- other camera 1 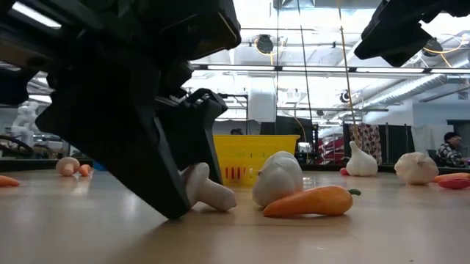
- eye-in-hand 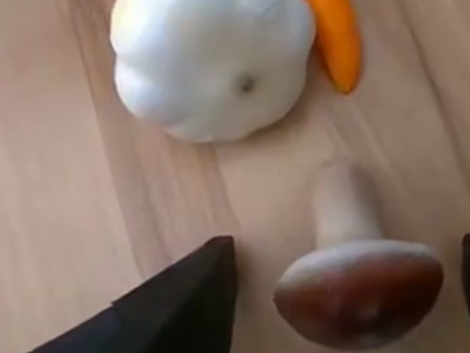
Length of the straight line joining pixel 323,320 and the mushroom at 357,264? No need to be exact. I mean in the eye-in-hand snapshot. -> 11 millimeters
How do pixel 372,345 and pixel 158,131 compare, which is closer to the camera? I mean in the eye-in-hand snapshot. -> Pixel 372,345
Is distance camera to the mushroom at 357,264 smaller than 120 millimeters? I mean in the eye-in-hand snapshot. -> Yes
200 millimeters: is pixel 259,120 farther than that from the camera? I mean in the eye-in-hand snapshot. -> No
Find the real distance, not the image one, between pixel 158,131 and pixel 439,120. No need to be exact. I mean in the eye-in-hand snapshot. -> 61 millimeters
